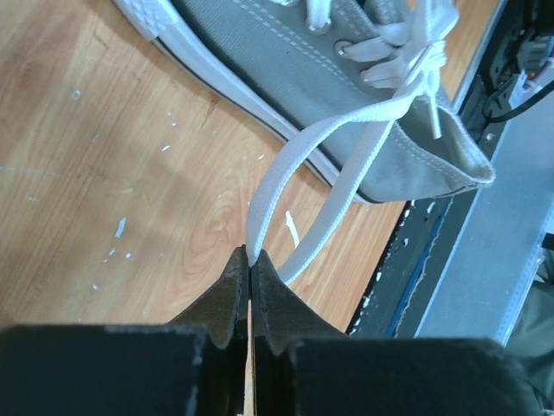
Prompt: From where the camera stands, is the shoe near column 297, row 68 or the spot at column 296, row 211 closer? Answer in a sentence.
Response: The shoe near column 297, row 68 is closer.

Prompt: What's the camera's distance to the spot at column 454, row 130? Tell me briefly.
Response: Somewhere near 7.7 in.

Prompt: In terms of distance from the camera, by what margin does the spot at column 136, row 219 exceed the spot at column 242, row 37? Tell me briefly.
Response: Something like 0.8 in.

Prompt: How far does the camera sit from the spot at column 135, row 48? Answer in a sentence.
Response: That's 5.5 in.

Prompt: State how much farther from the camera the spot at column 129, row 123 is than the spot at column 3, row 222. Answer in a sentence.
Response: The spot at column 129, row 123 is farther by 0.9 in.

